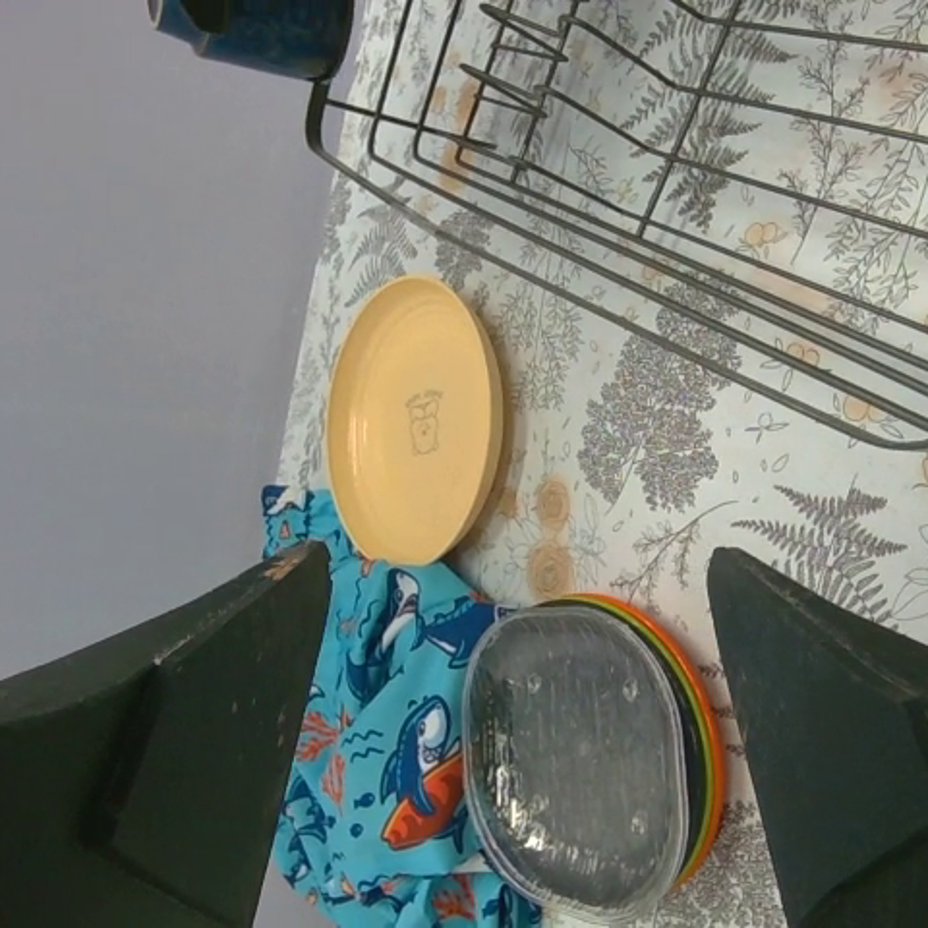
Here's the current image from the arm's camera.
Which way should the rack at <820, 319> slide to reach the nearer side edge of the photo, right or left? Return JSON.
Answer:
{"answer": "right"}
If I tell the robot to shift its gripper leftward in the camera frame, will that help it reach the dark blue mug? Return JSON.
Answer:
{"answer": "yes"}
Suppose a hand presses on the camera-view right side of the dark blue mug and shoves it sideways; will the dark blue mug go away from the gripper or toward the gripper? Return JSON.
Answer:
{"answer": "away from the gripper"}
